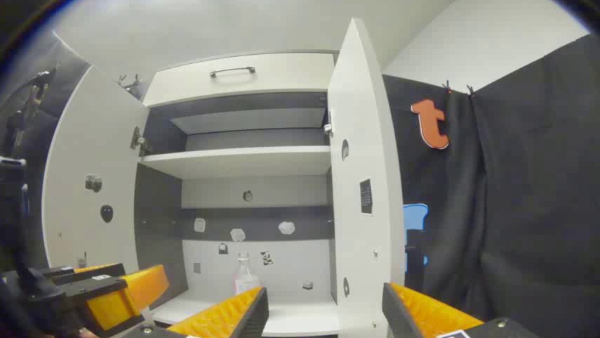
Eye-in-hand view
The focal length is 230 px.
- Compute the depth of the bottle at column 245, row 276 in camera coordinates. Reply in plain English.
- Measured from the camera, the bottle at column 245, row 276 is 47.9 centimetres away.
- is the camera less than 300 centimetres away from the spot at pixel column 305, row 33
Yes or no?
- Yes
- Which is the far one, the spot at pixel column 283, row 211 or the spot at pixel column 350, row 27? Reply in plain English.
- In this photo, of the spot at pixel column 283, row 211 and the spot at pixel column 350, row 27, the more distant one is the spot at pixel column 283, row 211.
